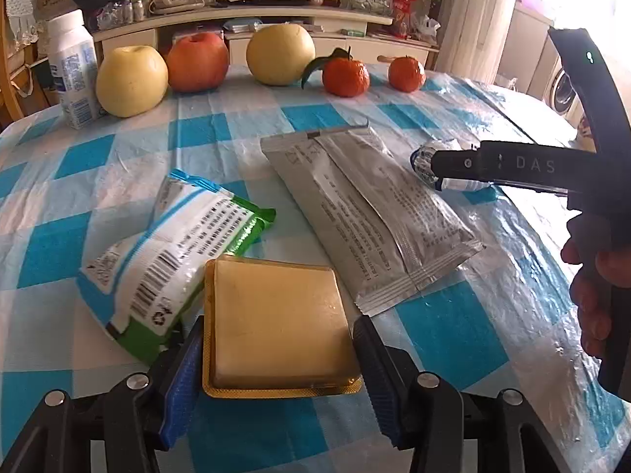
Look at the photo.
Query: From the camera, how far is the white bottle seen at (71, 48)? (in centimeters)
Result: Around 19.0 cm
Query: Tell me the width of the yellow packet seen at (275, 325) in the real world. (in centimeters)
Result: Around 5.5 cm
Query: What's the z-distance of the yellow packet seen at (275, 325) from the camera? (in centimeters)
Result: Around 10.8 cm
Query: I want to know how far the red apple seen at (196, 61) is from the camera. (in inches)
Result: Around 10.6 in
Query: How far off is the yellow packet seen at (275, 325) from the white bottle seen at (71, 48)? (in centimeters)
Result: Around 32.0 cm
